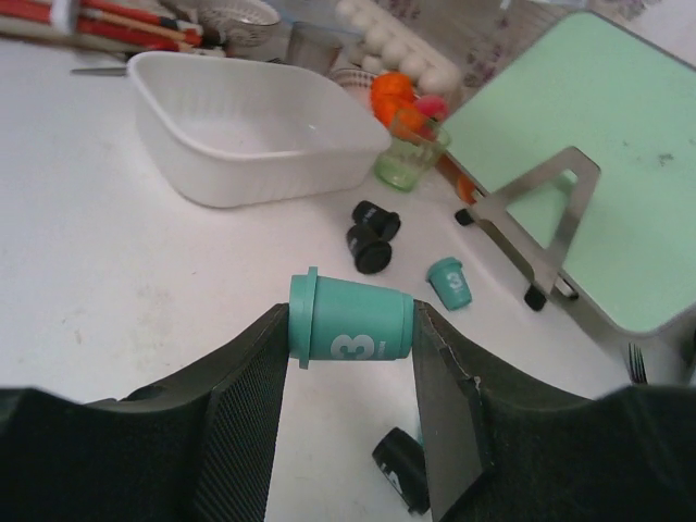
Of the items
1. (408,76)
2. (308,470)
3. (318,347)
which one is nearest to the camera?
(318,347)

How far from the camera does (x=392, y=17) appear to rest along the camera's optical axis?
74.5 cm

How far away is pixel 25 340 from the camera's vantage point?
0.235m

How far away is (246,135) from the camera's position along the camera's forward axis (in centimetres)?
47.1

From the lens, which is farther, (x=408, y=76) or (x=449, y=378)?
(x=408, y=76)

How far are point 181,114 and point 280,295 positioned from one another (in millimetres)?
239

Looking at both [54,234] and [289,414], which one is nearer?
[289,414]

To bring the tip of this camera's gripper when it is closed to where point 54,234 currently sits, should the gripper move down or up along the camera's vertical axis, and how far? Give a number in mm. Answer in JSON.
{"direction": "up", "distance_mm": 38}

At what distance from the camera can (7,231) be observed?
0.276 metres

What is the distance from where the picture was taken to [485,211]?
0.507 m

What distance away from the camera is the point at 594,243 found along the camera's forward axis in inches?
17.05

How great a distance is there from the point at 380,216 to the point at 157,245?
20.1 cm

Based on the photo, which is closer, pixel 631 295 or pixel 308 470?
pixel 308 470

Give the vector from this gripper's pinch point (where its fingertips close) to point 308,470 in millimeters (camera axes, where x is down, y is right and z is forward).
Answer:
(103, -19, 99)

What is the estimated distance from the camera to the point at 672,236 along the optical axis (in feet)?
1.318

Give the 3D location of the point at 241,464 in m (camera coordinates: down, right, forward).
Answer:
(0.040, -0.022, 0.085)

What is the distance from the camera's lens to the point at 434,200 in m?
0.545

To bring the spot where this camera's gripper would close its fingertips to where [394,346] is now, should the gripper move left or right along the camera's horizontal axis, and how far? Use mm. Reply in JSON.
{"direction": "right", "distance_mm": 20}

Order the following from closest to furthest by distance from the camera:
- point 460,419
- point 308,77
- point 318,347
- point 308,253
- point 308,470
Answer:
point 460,419
point 318,347
point 308,470
point 308,253
point 308,77

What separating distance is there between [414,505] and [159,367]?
16.9cm

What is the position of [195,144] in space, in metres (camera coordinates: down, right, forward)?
(-0.089, -0.116, 0.317)

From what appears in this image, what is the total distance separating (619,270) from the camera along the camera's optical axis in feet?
1.364

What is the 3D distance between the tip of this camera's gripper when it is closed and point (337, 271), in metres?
0.229

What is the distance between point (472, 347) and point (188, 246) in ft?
0.912

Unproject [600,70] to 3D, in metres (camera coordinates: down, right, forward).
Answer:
(-0.221, 0.285, 0.482)

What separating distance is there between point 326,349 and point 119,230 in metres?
0.241

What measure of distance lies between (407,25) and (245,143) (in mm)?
492
